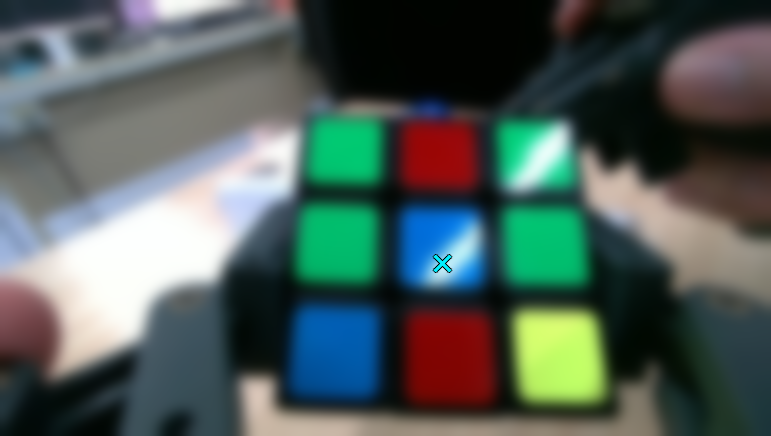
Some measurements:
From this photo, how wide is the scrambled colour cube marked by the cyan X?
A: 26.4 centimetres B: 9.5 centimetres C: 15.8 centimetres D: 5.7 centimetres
D: 5.7 centimetres
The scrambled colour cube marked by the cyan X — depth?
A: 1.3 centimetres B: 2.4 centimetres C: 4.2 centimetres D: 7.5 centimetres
D: 7.5 centimetres
